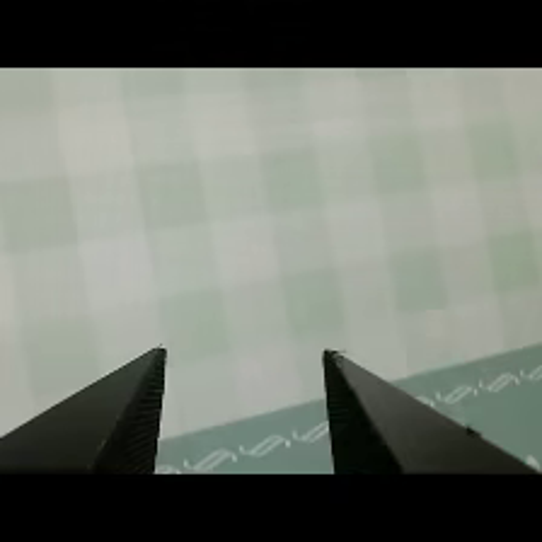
Q1. Check: the surface at [412, 177] nearer than 18 centimeters to camera? Return a boolean.
A1. False

Q2. How far back from the lens is the surface at [257, 286] in cm? A rough figure will do. Leave out the unit.
A2. 37

Q3. From this vantage point, how far off is the surface at [378, 356] in cm? A rough figure will do. Leave out the unit.
A3. 39

Q4. How far into the scene is the surface at [100, 85], counting from the camera in cm? A rough figure will do. Leave out the unit.
A4. 34

Q5. The surface at [274, 262] — depth in cm? A rough figure will do. Leave out the unit.
A5. 37

Q6. does the camera sit more than 20 centimeters from the surface at [187, 366]
Return a boolean.
A6. True

Q7. Tell me how far it is between the surface at [257, 286] and the surface at [378, 356]. Give it in cm. A rough figure will do. Leave out the unit.
A7. 10

Q8. I want to know how far the surface at [296, 356] is from the camera. Give it in cm. A rough figure will do. Leave out the unit.
A8. 37

